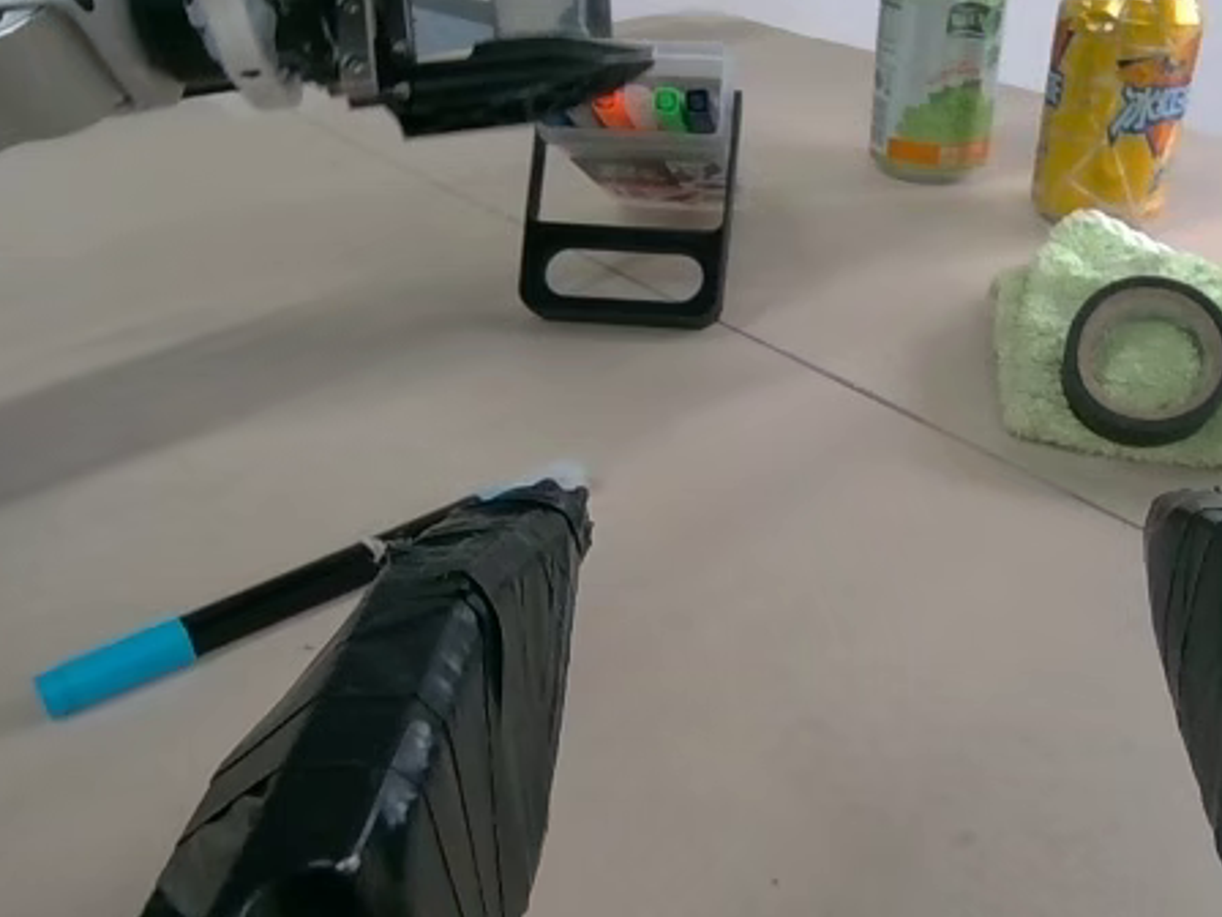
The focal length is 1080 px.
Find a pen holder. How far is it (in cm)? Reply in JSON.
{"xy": [672, 178], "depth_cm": 41.2}
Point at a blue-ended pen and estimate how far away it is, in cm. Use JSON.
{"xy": [145, 656], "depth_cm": 24.5}
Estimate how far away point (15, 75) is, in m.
0.277
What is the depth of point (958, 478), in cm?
32.4
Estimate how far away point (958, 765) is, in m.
0.231
